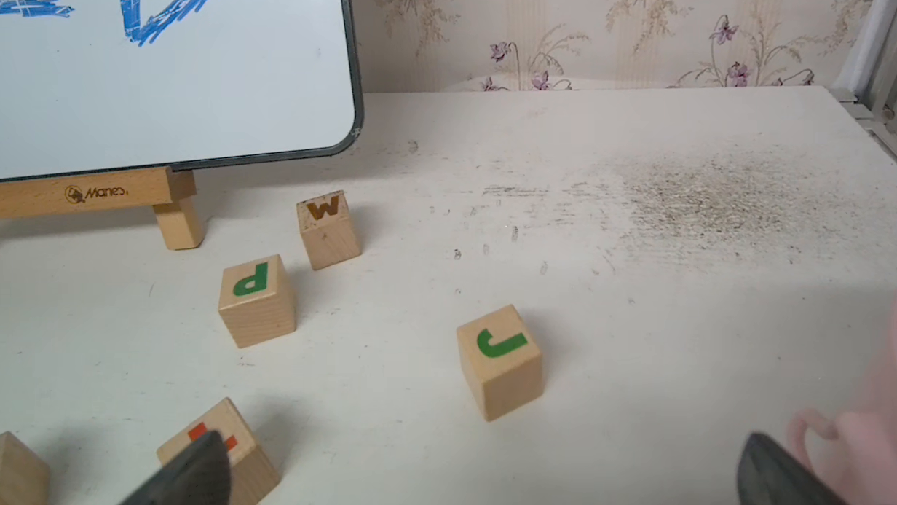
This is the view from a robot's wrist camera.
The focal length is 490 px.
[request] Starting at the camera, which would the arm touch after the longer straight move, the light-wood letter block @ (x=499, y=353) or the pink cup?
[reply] the light-wood letter block
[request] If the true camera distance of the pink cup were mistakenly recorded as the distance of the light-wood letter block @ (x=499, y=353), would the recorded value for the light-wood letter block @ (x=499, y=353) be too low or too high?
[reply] too low
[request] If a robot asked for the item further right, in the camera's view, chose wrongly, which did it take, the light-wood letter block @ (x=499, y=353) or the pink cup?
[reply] the light-wood letter block
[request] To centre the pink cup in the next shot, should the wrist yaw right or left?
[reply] right
